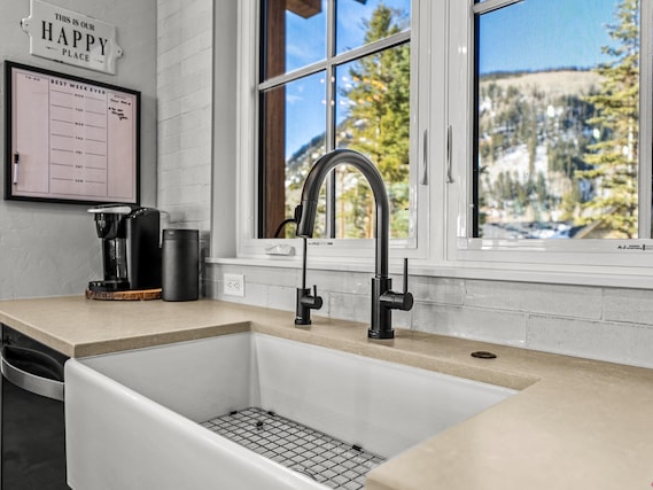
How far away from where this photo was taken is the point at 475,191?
124 centimetres

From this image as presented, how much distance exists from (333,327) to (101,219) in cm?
99

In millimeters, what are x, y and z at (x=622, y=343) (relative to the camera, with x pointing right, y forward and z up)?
(551, 926, -184)

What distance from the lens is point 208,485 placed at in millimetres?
628

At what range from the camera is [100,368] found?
3.55 ft

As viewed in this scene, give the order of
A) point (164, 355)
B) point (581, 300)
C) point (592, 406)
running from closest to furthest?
point (592, 406)
point (581, 300)
point (164, 355)

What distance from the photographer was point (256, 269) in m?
1.70

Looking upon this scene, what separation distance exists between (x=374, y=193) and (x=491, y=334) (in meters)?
0.41

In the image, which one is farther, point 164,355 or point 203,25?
point 203,25

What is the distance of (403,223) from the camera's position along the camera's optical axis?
1.41 meters

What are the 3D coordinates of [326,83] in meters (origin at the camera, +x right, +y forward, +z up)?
(0.00, 1.68, 0.55)

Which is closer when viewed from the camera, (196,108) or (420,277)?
(420,277)

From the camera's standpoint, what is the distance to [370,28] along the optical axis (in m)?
1.53

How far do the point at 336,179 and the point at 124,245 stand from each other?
82 cm

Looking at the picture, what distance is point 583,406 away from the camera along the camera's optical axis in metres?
0.69

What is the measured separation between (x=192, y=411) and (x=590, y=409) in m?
0.88

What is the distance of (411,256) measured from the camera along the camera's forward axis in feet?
4.44

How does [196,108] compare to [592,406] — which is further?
[196,108]

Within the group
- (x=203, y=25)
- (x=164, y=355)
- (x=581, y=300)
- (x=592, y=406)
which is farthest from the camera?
(x=203, y=25)

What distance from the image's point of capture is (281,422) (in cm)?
123

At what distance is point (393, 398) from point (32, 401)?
101cm

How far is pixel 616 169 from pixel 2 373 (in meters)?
1.75

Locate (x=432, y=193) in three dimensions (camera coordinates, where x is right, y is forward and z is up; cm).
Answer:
(28, 130, 13)
